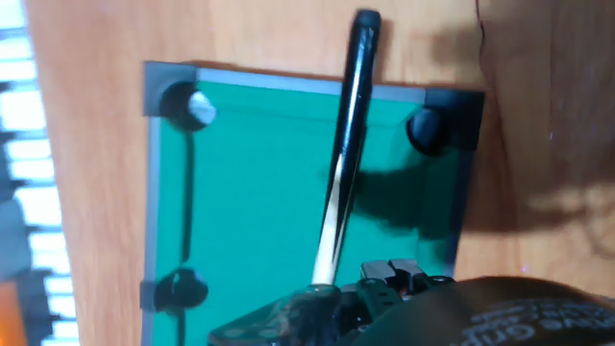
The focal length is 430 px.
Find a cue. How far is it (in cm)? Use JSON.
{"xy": [356, 96], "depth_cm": 28.2}
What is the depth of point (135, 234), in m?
0.41
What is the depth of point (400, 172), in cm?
32.4
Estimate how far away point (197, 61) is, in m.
0.38
